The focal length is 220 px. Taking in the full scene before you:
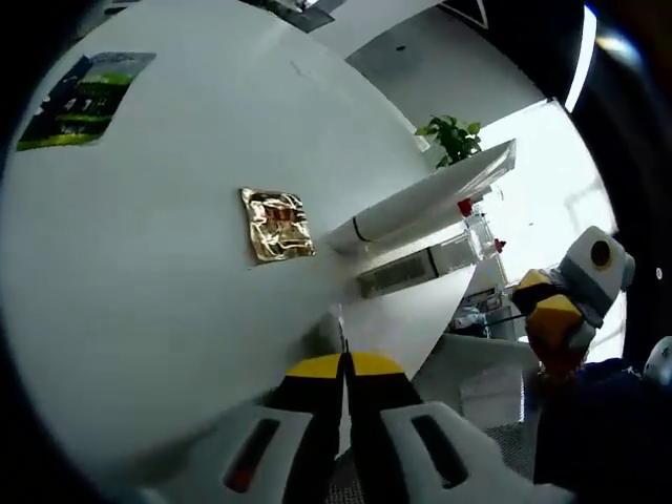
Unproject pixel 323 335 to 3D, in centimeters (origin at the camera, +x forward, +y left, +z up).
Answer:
(17.2, 1.3, -6.8)

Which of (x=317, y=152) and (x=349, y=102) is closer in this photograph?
(x=317, y=152)

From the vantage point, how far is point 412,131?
119.3 centimetres

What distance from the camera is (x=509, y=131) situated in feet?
5.61

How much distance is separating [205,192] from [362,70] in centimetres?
378.4

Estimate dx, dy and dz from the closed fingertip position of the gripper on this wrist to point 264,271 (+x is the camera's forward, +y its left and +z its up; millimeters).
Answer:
(30, 52, 37)

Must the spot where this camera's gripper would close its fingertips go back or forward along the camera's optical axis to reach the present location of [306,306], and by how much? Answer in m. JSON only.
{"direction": "forward", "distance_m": 0.046}

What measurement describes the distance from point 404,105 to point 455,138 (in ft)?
6.92

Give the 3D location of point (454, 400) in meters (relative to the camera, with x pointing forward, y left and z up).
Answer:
(0.226, -0.159, -0.206)

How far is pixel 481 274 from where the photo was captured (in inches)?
83.99

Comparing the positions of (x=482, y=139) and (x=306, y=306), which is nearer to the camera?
(x=306, y=306)

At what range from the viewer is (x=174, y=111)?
125mm

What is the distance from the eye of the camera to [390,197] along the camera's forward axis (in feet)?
0.58

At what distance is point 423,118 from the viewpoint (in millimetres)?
2301

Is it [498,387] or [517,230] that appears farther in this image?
[517,230]

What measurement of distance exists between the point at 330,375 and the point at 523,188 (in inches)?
107.29

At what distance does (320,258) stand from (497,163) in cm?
16.8

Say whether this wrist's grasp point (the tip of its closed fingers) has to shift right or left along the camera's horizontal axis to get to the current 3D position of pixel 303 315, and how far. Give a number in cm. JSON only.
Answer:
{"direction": "left", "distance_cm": 2.5}

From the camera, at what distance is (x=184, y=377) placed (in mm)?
86

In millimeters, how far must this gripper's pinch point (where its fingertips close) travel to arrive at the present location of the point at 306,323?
46

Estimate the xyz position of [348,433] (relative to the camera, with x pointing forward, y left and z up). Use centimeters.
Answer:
(14.5, -0.7, -15.7)

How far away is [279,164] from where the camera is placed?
20.5cm

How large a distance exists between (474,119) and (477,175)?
9.258 ft

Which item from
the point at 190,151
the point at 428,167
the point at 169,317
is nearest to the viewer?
the point at 169,317

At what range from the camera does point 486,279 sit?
2095 millimetres

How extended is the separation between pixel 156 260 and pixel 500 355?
44.1cm

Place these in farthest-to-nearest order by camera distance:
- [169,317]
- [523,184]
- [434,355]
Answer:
[523,184] → [434,355] → [169,317]
